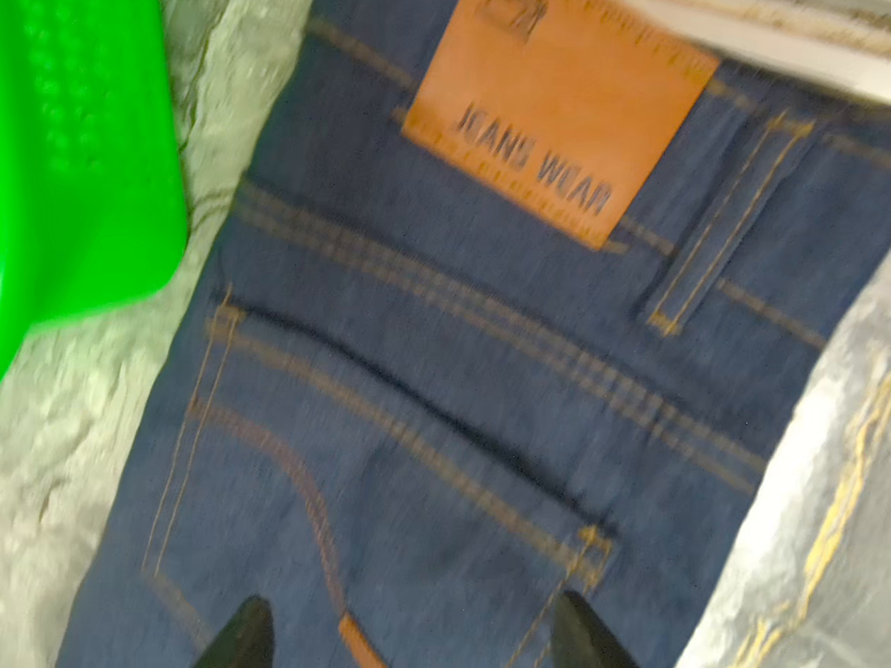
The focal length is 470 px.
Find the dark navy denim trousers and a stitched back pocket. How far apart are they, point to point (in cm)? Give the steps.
Dark navy denim trousers: pixel (462, 415), depth ≈ 16.9 cm
Stitched back pocket: pixel (330, 503), depth ≈ 18.8 cm
Difference across the image ≈ 6.1 cm
Depth difference = 18.8 − 16.9 = 1.9 cm
Straight-line distance = √(difference across the image² + depth difference²) = √(6.1² + 1.9²) = 6.4 cm
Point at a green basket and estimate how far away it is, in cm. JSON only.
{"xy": [24, 218], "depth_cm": 12.2}
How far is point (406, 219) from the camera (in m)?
0.16
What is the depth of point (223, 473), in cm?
19.8
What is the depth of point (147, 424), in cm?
20.4
